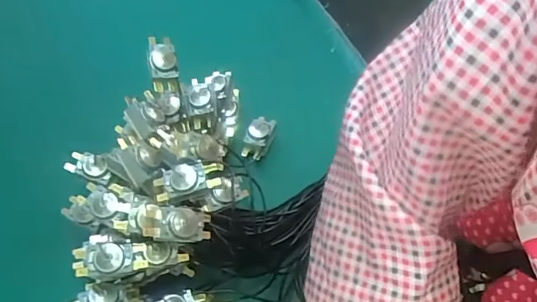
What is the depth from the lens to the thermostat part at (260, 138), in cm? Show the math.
Edge pixels: (266, 119), (252, 158)
True size across the view ≈ 4.8 cm
Apparent size = √((266 − 252)² + (158 − 119)²) = 41 px
Focal length ≈ 470 px
Distance = focal length × true size / apparent size = 470 × 4.8 / 41 = 55.0 cm
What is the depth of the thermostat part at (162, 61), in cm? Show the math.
Edge pixels: (154, 37), (160, 92)
True size across the view ≈ 6.0 cm
Apparent size = √((160 − 154)² + (92 − 37)²) = 55 px
Distance = focal length × true size / apparent size = 470 × 6.0 / 55 = 51.3 cm
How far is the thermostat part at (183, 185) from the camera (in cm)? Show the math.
Edge pixels: (154, 192), (223, 167)
True size across the view ≈ 6.8 cm
Apparent size = √((223 − 154)² + (192 − 167)²) = 73 px
Distance = focal length × true size / apparent size = 470 × 6.8 / 73 = 43.8 cm
